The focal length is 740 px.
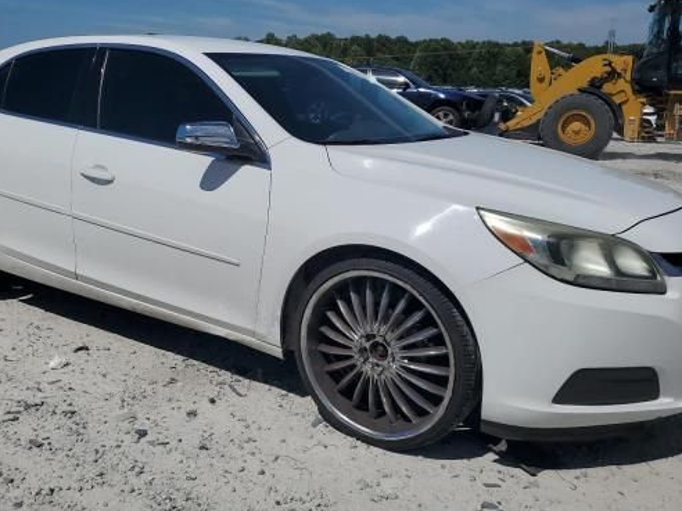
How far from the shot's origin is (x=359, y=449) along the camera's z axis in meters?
2.90

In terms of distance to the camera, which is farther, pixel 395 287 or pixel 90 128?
pixel 90 128

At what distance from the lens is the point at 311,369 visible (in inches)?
119

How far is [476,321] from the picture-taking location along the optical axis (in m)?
2.61

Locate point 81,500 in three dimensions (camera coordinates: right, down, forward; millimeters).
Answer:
(-869, 820, 2469)

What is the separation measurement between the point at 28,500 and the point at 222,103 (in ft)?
5.84

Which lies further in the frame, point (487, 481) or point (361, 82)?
point (361, 82)

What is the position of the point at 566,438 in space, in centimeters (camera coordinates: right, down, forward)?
(79, 64, 266)

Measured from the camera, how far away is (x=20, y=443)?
2.79 metres

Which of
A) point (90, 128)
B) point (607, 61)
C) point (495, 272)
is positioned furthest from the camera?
point (607, 61)

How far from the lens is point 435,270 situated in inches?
104

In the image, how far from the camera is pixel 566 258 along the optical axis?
8.40 ft

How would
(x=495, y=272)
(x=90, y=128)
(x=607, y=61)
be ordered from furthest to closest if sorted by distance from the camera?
(x=607, y=61) > (x=90, y=128) > (x=495, y=272)

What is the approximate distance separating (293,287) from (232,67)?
1.13m

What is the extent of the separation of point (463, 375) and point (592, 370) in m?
0.43

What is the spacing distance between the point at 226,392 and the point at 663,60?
12.7m

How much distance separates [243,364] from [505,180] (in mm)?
1580

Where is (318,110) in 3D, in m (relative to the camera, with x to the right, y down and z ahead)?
(-0.11, -0.67, 3.42)

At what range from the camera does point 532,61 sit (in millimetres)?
14829

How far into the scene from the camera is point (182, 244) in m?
3.18

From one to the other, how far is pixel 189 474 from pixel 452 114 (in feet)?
48.0

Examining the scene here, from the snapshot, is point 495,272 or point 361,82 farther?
point 361,82

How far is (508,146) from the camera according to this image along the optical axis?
12.3ft
